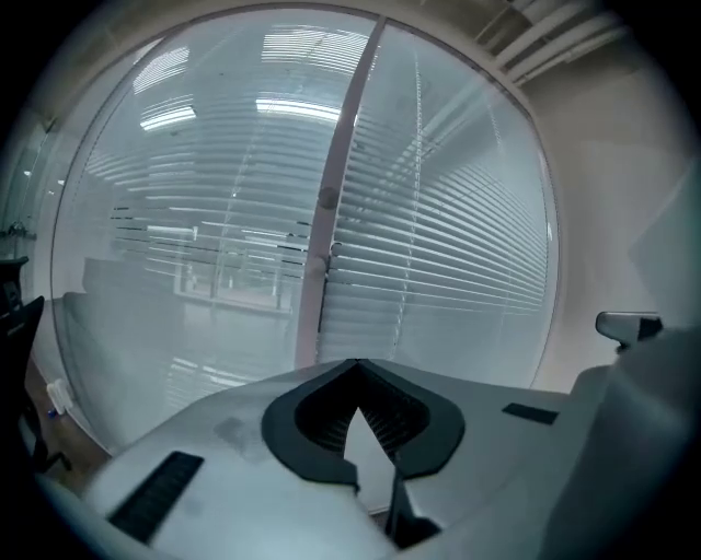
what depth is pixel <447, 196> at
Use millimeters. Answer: 322
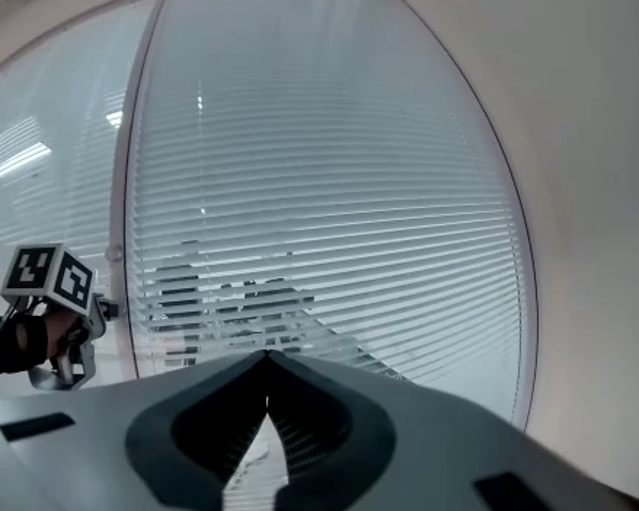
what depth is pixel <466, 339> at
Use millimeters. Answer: 489
